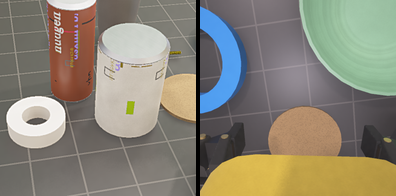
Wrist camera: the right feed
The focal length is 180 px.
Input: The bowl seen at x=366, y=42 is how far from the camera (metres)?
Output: 0.201 metres
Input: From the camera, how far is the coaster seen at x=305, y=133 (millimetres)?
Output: 224 millimetres
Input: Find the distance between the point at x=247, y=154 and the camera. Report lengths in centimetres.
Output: 23.4 centimetres
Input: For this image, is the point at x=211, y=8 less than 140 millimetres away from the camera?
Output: No
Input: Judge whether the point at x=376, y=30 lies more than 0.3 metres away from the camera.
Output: No
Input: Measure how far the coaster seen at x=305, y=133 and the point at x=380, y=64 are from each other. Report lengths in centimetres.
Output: 11.7 centimetres
